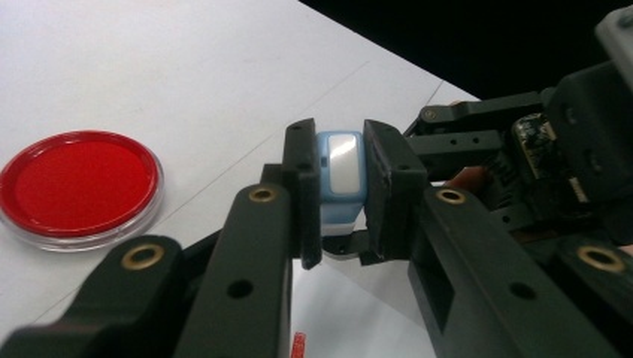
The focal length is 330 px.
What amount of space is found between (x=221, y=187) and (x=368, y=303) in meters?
0.122

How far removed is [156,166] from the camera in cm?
19.9

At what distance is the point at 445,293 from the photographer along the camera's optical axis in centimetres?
7.6

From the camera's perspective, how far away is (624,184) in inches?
3.84

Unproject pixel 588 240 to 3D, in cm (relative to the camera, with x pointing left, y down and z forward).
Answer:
(-5.5, 1.3, 6.5)

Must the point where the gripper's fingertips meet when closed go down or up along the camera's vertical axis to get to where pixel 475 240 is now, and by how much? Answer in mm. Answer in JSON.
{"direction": "down", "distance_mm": 17}

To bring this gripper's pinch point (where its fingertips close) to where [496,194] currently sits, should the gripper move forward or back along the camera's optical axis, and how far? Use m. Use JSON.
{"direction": "forward", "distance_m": 0.048}

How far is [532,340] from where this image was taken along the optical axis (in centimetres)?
4.5

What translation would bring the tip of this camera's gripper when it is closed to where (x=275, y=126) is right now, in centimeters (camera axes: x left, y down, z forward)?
(4.0, -4.1, 17.2)

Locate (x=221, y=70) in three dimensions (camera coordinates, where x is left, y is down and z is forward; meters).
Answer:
(0.090, -0.103, 0.307)

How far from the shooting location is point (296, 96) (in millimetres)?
318

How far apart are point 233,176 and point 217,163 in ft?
0.053

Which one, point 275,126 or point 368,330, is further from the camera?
point 275,126

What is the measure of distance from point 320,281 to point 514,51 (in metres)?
0.592

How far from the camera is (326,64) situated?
1.230 feet

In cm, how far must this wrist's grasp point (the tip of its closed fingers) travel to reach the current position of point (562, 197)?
9.5

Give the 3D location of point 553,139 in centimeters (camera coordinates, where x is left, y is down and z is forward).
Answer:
(-9.8, -1.7, 13.4)

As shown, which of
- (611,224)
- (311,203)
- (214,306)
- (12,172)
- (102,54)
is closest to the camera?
(214,306)

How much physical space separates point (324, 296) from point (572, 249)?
14.8 cm

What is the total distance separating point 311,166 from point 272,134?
18.9 cm

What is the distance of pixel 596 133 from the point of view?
102mm

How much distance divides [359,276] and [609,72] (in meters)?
0.158

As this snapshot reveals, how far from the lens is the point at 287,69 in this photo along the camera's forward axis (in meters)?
0.344

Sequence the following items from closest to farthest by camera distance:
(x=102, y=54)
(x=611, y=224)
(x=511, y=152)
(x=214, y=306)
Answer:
(x=214, y=306)
(x=611, y=224)
(x=511, y=152)
(x=102, y=54)

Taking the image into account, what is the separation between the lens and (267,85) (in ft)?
1.033

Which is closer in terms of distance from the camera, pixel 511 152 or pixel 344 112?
pixel 511 152

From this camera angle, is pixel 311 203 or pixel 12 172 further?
pixel 12 172
